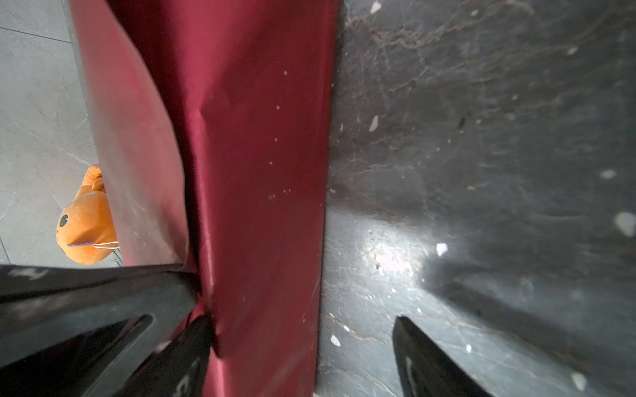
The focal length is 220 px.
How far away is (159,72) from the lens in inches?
2.72

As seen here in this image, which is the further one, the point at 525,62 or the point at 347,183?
the point at 347,183

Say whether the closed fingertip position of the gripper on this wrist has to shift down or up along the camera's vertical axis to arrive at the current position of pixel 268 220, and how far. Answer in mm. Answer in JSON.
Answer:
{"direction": "up", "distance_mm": 42}

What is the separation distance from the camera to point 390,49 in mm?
96

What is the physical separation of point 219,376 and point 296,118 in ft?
0.36

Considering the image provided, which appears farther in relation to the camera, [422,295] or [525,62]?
[422,295]

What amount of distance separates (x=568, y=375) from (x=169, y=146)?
0.16 metres

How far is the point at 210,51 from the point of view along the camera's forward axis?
65 millimetres

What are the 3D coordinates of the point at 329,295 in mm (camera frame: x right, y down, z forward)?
(17, 60, 148)

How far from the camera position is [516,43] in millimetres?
73

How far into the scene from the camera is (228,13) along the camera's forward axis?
6.4cm

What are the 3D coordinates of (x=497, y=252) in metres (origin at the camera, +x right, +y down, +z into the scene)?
(0.076, 0.020, 0.088)

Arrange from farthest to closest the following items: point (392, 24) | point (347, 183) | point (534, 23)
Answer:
point (347, 183) → point (392, 24) → point (534, 23)

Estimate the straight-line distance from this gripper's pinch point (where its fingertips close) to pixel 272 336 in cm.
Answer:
3.2

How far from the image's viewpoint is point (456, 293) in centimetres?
10.0

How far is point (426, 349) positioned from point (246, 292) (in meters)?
0.07

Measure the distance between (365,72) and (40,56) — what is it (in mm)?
733

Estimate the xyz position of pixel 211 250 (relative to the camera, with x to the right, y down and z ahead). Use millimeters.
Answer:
(-33, 17, 79)

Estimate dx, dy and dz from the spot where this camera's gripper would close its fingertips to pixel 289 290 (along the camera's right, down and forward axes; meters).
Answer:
(-0.007, -0.004, 0.025)

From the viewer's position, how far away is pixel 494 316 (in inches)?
3.64

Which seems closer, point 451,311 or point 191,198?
point 191,198

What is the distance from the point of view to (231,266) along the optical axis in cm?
8.6

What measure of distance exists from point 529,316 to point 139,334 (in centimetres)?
14.9

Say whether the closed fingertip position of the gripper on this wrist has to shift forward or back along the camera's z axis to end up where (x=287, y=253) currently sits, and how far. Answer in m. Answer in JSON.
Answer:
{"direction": "forward", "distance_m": 0.018}

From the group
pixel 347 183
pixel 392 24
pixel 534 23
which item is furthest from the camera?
pixel 347 183

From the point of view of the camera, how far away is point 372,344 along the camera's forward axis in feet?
0.44

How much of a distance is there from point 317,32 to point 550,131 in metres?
0.09
